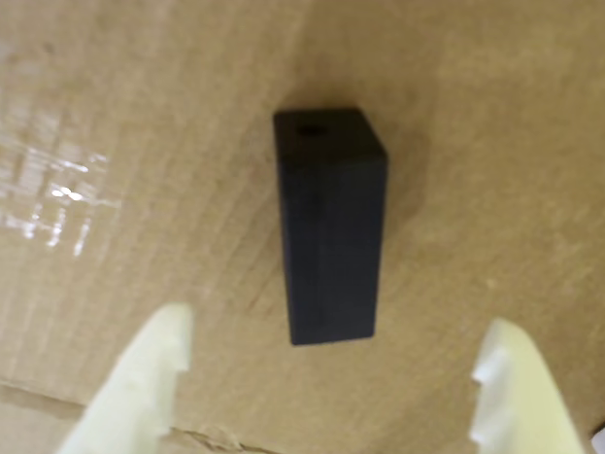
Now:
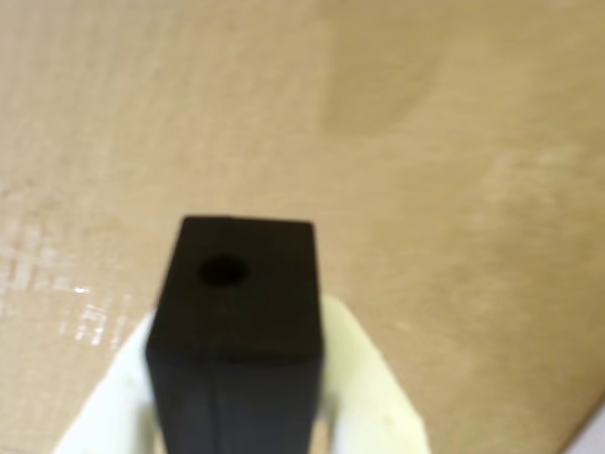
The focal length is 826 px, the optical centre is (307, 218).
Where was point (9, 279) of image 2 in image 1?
[12, 180]
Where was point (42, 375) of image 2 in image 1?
[46, 304]
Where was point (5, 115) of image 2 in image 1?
out of view
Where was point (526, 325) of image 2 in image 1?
out of view
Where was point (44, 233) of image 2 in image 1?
[65, 124]
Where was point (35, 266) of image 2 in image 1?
[50, 167]
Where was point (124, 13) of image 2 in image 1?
out of view
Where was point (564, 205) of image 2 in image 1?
out of view
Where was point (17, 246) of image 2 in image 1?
[26, 137]
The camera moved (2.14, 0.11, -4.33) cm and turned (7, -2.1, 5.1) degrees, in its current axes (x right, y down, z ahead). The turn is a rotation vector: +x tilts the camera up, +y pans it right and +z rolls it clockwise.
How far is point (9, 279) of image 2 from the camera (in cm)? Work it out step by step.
In image 1: (12, 180)
Lens distortion: small
Without the rotation = (12, 180) rotated by (-7, 2.1, -5.1) degrees = (47, 306)
Parallax in x = 47 - 9 = 38 px
Pixels from centre = 47 - 307 = -260 px
Depth = (focal length * move right - pixels from centre * move ahead) / parallax = (826 * 2.14 - (-260) * (-4.33)) / 38 = (1767.64 - 1125.8) / 38 = 641.84 / 38 = 16.9 cm
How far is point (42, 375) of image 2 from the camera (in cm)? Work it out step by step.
In image 1: (46, 304)
Lens distortion: small
Without the rotation = (46, 304) rotated by (-7, 2.1, -5.1) degrees = (87, 428)
Parallax in y = 428 - 375 = 53 px
Pixels from centre = 428 - 218 = 210 px
Depth = (focal length * move down - pixels from centre * move ahead) / parallax = (826 * 0.11 - 210 * (-4.33)) / 53 = (90.86 - (-909.3)) / 53 = 1000.16 / 53 = 18.9 cm
